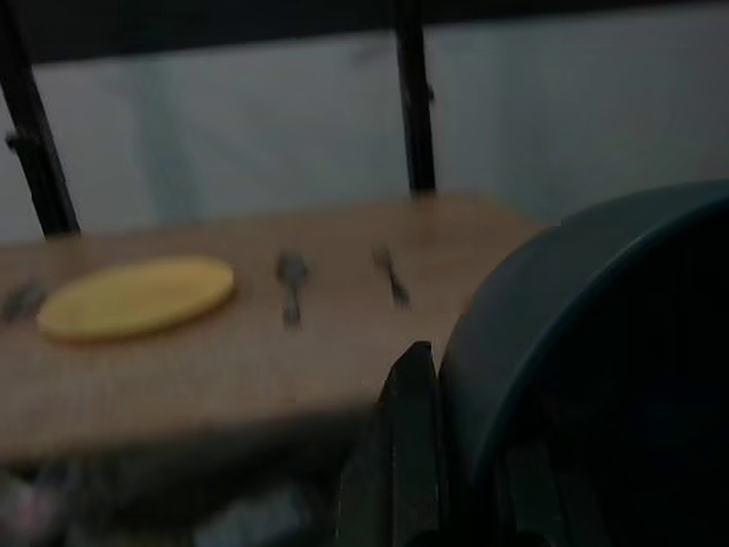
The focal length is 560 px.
[request] 94cm — is the spot at 225,352 closer than that to the camera?
A: Yes B: No
[reply] A
[request] 10cm — is the spot at 421,390 closer than that to the camera?
A: No B: Yes
[reply] B
[request] 200cm — is the spot at 40,285 closer than that to the camera?
A: No B: Yes
[reply] B
[request] 30cm — is the spot at 334,325 closer than that to the camera?
A: Yes B: No
[reply] B
[request] 110cm — is the spot at 46,507 closer than that to the camera?
A: No B: Yes
[reply] B
[request] 20cm — is the spot at 460,460 closer than that to the camera?
A: No B: Yes
[reply] B
